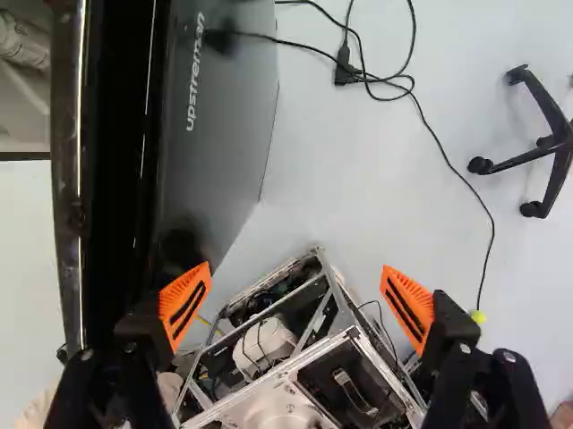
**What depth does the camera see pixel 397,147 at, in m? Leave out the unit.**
0.889

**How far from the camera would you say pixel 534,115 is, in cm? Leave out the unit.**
88.5

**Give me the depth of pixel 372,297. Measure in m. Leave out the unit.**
1.081

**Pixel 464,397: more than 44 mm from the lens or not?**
yep

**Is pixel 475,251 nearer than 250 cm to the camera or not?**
yep

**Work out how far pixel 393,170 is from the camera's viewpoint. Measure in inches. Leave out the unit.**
36.1

